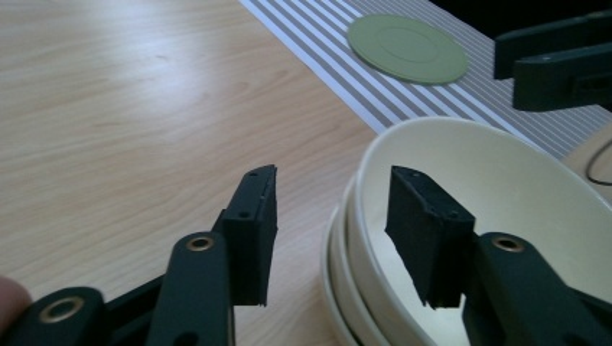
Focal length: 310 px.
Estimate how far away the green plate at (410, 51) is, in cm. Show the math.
Real size ≈ 15.8 cm
Edges: (348, 34), (467, 64)
Apparent size = √((467 - 348)² + (64 - 34)²) = 123 px
Depth = focal length · real size / apparent size = 310 · 15.8 / 123 = 39.8 cm
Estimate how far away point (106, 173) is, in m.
0.23
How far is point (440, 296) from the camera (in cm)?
7.3
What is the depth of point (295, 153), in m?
0.27
